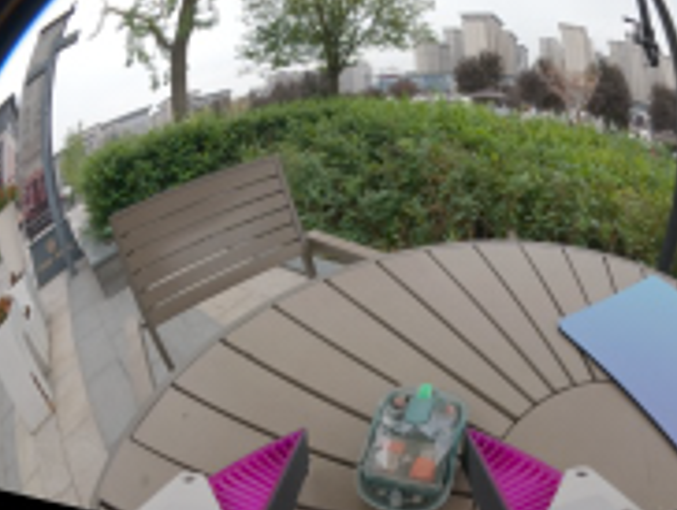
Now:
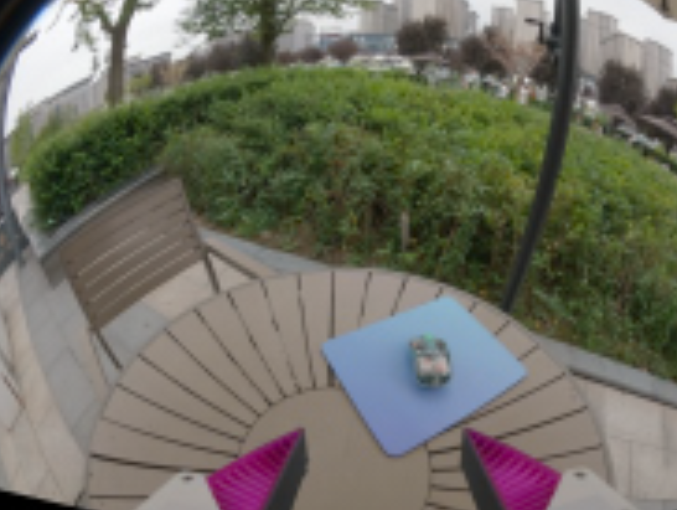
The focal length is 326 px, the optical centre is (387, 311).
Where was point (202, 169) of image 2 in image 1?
hidden
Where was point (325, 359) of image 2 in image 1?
[572, 341]
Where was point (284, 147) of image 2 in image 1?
[372, 165]
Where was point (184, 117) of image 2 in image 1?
[256, 139]
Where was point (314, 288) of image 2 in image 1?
[505, 260]
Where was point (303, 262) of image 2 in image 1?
hidden
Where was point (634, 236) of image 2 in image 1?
out of view
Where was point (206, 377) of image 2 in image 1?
[368, 373]
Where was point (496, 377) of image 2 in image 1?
out of view
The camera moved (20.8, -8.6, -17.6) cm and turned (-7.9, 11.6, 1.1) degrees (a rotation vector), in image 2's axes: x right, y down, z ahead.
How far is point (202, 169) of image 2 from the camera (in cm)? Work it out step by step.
Match in image 1: hidden, so can't triangulate
Depth ≈ 200.2 cm
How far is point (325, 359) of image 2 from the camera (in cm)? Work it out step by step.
Match in image 1: (572, 341)
Lens distortion: too large to triangulate
Depth ≈ 48.3 cm
